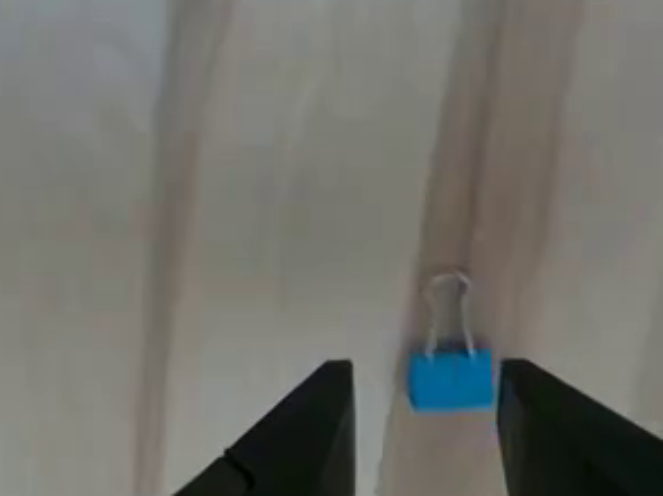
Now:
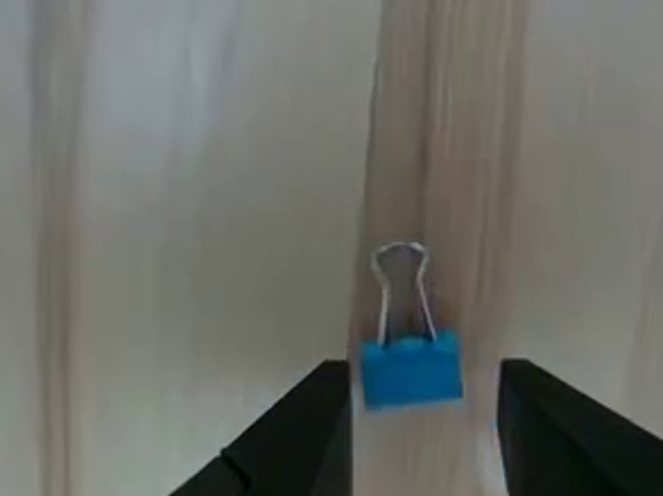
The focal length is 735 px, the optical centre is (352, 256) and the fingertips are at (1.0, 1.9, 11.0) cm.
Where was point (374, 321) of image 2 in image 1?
[423, 337]
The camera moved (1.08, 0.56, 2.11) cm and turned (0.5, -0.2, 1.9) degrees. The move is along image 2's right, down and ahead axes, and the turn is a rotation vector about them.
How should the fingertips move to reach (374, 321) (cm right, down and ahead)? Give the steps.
Match in image 1: (423, 337)
Lens distortion: small
Corrected for the turn = (423, 337) rotated by (-0.5, 0.2, -1.9) degrees = (428, 341)
Parallax in x = 428 - 374 = 54 px
Pixels from centre = 428 - 352 = 76 px
Depth = (focal length × move right - pixels from centre × move ahead) / parallax = (735 × 1.08 - 76 × 2.11) / 54 = (793.8 - 160.36) / 54 = 633.44 / 54 = 11.7 cm
Right of the camera = (x - centre x) × depth / focal length = (374 - 352) × 11.7 / 735 = 0.4 cm
Down from the camera = (y - centre y) × depth / focal length = (321 - 256) × 11.7 / 735 = 1.0 cm
From the fingertips = (right, down, depth) - fingertips = (0.4, 1.0, 11.7) - (1.0, 1.9, 11.0) = (-0.6, -0.9, 0.7) cm
Between the fingers? maybe
